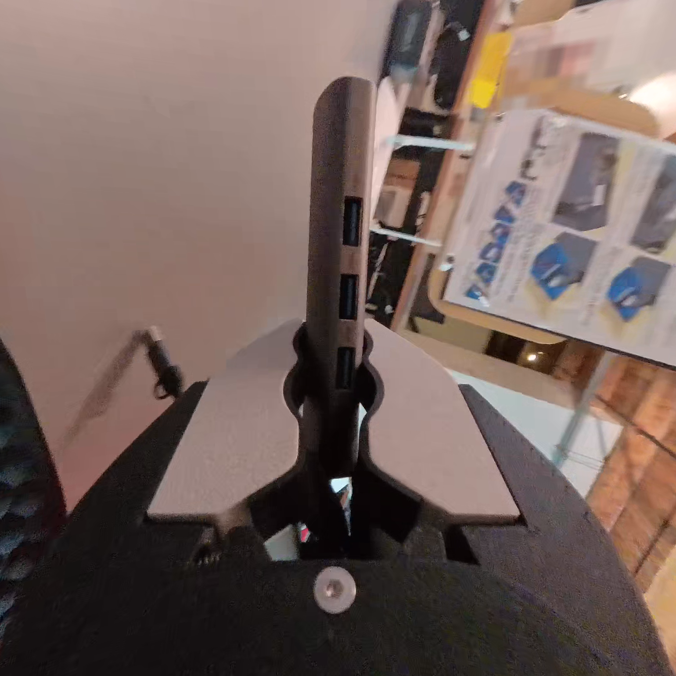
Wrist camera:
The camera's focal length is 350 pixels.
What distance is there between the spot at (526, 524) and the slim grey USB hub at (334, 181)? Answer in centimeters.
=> roughly 8.8 centimeters
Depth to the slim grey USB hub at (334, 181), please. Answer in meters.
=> The slim grey USB hub at (334, 181) sits about 0.095 meters away.
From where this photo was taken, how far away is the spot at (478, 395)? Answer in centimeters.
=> 9.1 centimeters or so.
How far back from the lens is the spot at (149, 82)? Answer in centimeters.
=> The spot at (149, 82) sits about 16.9 centimeters away.
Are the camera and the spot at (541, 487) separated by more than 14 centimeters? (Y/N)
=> N
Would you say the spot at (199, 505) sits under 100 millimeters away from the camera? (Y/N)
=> Y
